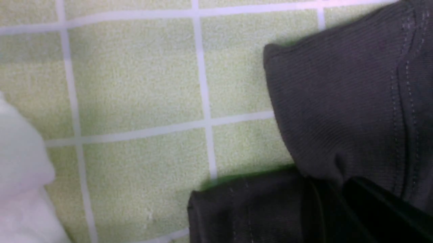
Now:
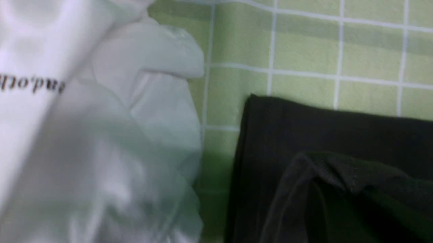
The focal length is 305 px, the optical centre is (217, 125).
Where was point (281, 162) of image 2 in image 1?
out of view
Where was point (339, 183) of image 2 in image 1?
on the gripper
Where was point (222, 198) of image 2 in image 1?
out of view
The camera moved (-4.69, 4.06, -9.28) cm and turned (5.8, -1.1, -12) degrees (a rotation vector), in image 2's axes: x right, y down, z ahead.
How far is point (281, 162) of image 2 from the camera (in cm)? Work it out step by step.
Same point in image 1: out of view, so can't triangulate
Depth by eye ≈ 19.8 cm
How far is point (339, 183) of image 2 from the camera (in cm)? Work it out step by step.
Same point in image 1: it moves with the camera, so can't triangulate
Depth by eye ≈ 9.9 cm
